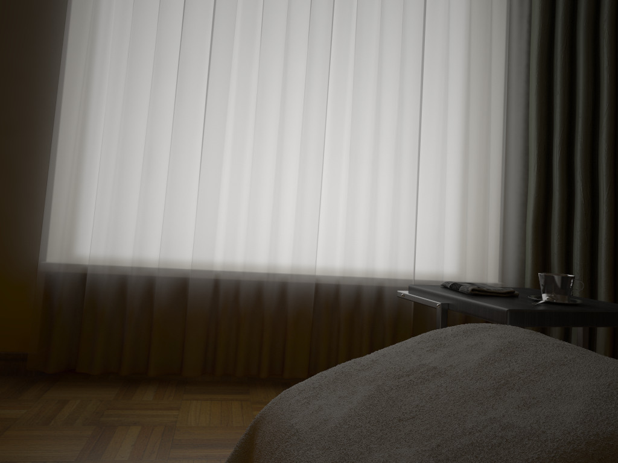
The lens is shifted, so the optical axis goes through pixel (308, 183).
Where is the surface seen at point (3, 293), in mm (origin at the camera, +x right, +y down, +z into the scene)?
(-1288, 465, 2246)

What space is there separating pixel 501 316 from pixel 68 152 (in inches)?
71.5

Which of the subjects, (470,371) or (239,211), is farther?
(239,211)

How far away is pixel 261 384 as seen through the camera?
7.57ft

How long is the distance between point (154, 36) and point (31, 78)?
0.56 m

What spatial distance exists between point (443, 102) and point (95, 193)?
1621 millimetres

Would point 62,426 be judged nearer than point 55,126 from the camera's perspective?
Yes

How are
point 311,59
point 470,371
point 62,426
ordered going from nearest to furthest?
point 470,371
point 62,426
point 311,59

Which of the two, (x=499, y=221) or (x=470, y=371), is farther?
(x=499, y=221)

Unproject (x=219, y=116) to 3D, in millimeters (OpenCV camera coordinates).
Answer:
(-391, -294, 2338)

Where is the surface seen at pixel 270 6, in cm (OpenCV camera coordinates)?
(-17, -80, 243)

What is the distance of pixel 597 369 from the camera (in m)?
0.78

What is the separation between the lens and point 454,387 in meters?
0.81

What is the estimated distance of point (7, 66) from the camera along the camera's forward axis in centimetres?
231

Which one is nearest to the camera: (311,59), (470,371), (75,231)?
(470,371)

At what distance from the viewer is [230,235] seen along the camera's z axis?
2319 mm

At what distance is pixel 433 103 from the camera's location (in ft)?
8.32

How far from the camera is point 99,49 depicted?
2.30m

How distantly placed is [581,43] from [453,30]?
1.86 feet

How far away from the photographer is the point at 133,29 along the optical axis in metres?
2.30

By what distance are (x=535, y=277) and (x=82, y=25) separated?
229 centimetres

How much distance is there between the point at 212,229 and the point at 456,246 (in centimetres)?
113

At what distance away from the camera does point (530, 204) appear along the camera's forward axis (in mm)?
2471
